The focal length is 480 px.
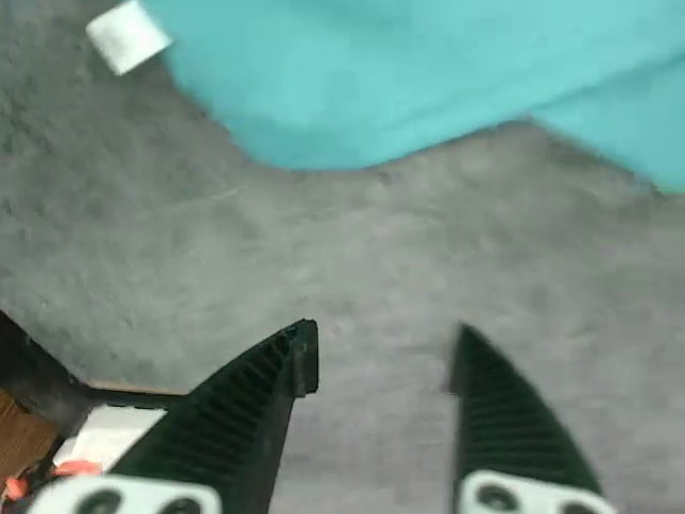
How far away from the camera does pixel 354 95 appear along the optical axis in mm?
153

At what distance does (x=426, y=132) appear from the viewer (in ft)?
0.516

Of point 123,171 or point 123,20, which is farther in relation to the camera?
point 123,171

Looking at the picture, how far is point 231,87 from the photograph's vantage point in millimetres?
155

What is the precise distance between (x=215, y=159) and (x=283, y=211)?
3.0cm

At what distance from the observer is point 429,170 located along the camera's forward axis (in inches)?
6.62

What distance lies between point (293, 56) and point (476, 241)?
92 millimetres

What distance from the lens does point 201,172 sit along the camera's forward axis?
176 millimetres

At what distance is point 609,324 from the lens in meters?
0.197

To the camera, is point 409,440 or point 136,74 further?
point 409,440

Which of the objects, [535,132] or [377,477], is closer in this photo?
[535,132]

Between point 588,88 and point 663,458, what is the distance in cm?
19.7

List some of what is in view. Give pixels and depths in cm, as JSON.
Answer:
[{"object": "small white tag", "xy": [130, 36], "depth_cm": 14.7}]

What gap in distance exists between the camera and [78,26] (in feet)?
0.498

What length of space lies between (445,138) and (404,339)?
92 millimetres

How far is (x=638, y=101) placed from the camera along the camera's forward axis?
0.483 feet

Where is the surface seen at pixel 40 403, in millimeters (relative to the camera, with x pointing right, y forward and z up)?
(-162, 251, -76)

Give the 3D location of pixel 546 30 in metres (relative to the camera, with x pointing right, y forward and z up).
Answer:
(0.055, 0.137, 0.064)
